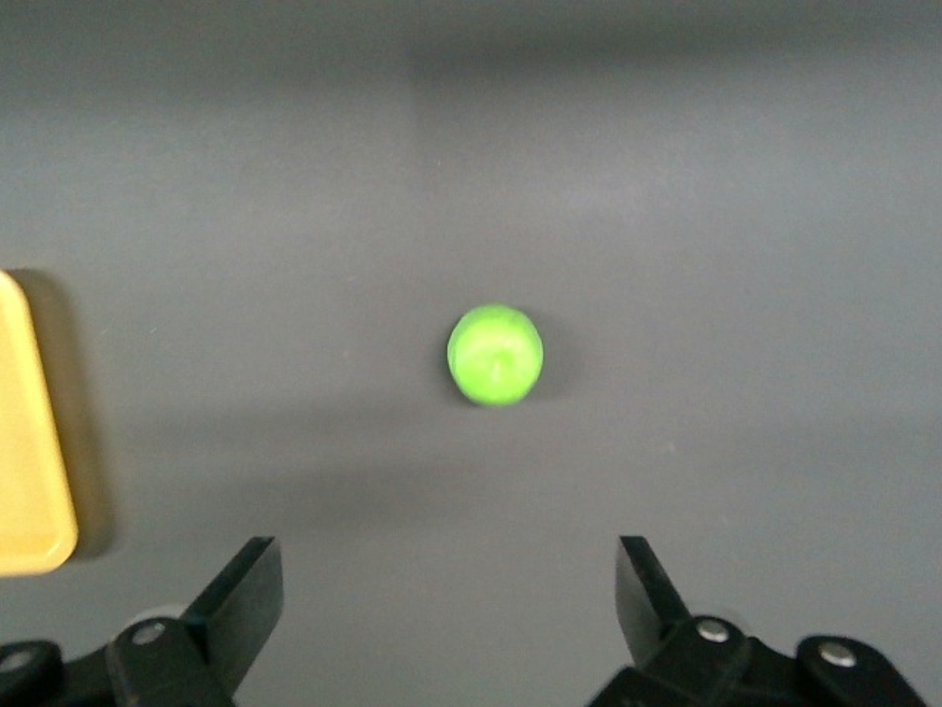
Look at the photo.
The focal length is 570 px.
the apple at 498,357 width (real) (mm) = 74
